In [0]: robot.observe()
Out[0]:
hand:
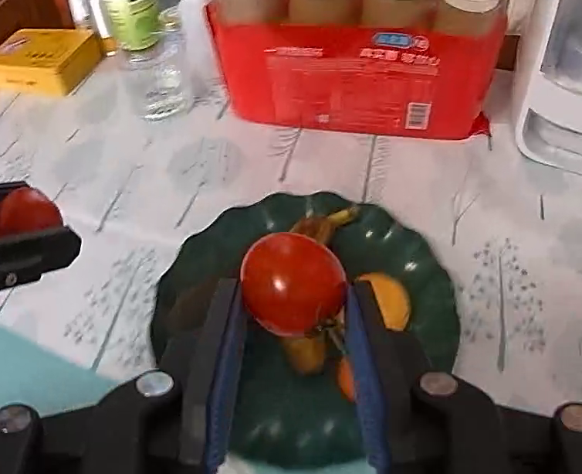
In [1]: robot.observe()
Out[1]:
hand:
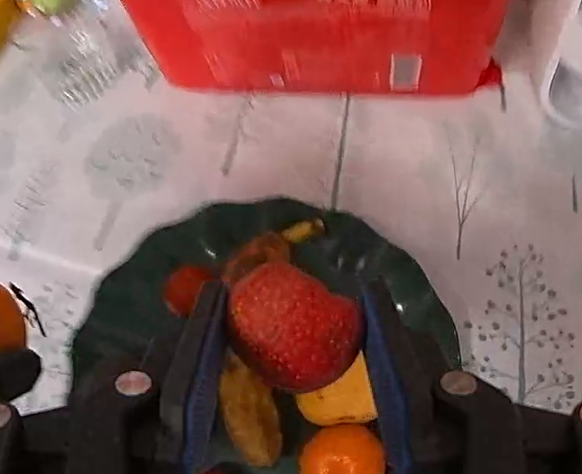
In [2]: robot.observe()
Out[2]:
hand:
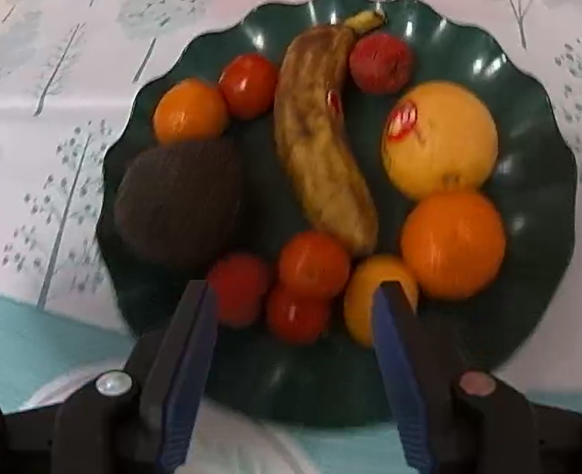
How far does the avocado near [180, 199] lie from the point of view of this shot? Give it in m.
Looks like 0.193 m.
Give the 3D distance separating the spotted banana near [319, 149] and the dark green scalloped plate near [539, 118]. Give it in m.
About 0.117 m, straight-line.
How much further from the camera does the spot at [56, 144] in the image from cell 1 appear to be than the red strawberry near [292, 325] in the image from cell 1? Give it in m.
The spot at [56, 144] in the image from cell 1 sits 0.277 m further back.
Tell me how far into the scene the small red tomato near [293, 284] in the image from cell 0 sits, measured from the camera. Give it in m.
Somewhere near 0.113 m.
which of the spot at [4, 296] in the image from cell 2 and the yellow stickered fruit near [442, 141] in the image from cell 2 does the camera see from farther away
The spot at [4, 296] in the image from cell 2 is deeper.
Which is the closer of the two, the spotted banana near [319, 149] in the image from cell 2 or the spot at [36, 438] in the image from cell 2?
The spot at [36, 438] in the image from cell 2, it seems.
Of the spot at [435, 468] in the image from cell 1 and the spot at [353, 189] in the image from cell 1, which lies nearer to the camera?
The spot at [435, 468] in the image from cell 1 is in front.
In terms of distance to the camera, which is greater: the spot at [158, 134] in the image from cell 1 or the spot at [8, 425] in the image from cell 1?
That would be the spot at [158, 134] in the image from cell 1.
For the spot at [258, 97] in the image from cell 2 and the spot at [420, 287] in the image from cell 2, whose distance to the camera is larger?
The spot at [258, 97] in the image from cell 2 is further.
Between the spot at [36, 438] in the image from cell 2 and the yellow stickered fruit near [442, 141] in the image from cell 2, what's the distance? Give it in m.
roughly 0.177 m
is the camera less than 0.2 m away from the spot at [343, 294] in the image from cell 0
Yes.
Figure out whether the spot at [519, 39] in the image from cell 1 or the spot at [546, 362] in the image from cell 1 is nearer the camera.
That's the spot at [546, 362] in the image from cell 1.
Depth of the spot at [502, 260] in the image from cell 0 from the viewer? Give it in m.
Looks like 0.403 m.
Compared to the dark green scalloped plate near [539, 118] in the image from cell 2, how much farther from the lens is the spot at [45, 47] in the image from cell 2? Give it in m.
0.123 m farther.
